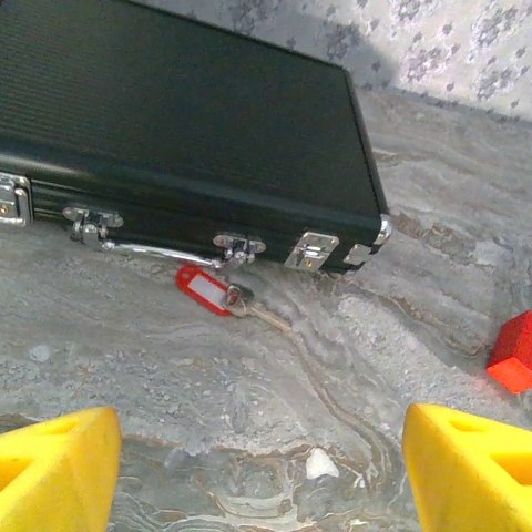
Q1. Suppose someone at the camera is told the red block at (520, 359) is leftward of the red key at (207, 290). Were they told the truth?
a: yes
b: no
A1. b

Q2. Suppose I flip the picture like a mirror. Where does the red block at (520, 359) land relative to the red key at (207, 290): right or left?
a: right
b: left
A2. b

